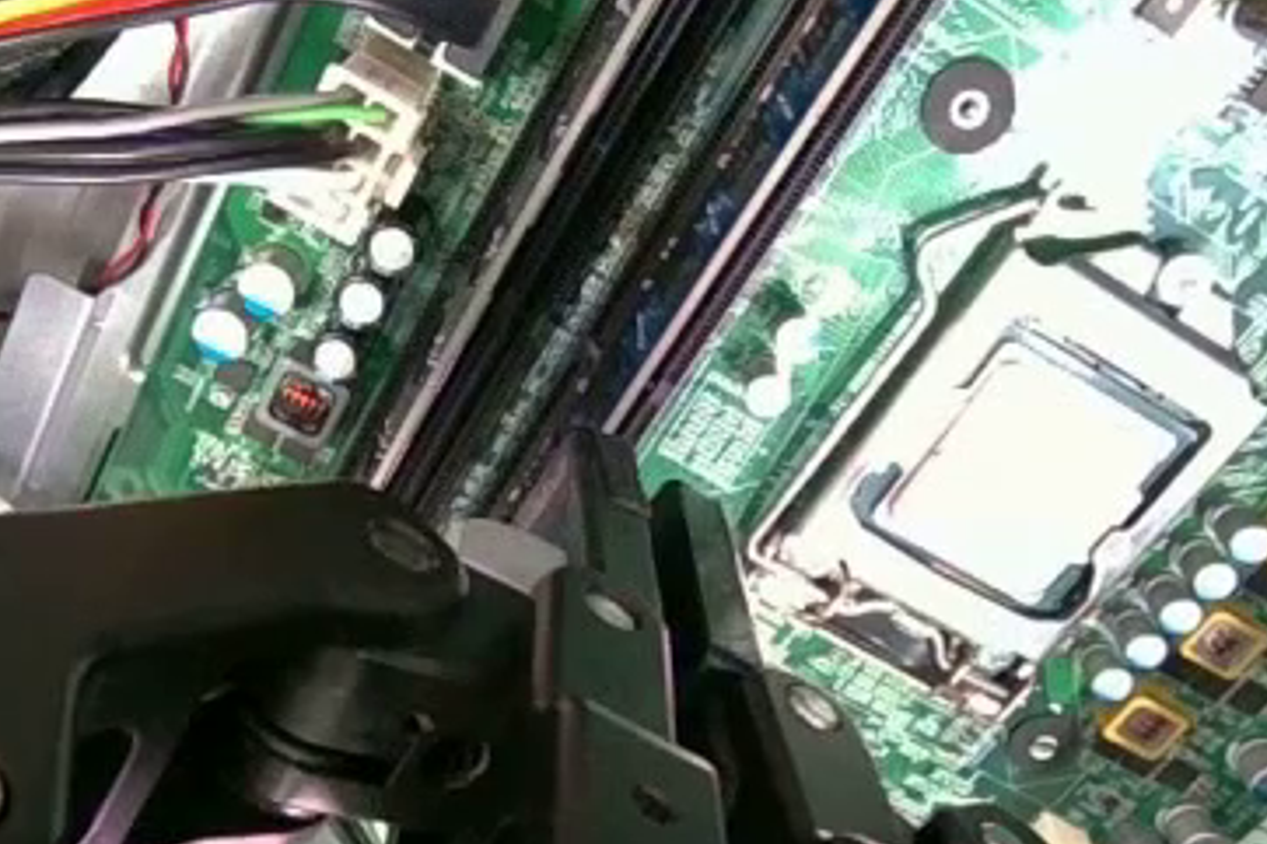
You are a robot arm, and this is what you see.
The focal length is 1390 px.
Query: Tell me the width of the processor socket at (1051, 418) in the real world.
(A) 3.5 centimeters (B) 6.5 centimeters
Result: (B) 6.5 centimeters
